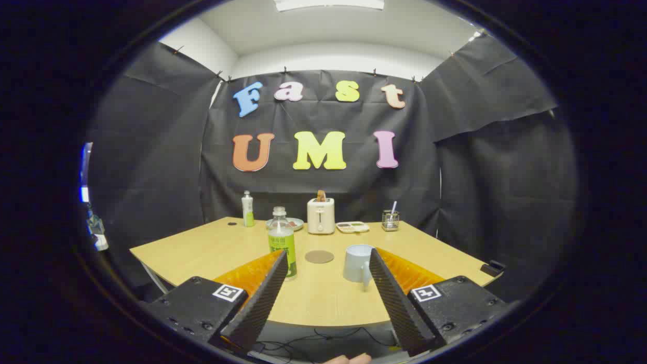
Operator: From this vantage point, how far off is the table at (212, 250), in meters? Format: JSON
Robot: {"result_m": 0.457}
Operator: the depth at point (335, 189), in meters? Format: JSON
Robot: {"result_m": 1.066}
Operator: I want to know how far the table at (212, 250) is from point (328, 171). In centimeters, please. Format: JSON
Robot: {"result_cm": 84.3}
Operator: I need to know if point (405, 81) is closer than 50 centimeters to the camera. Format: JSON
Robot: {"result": false}
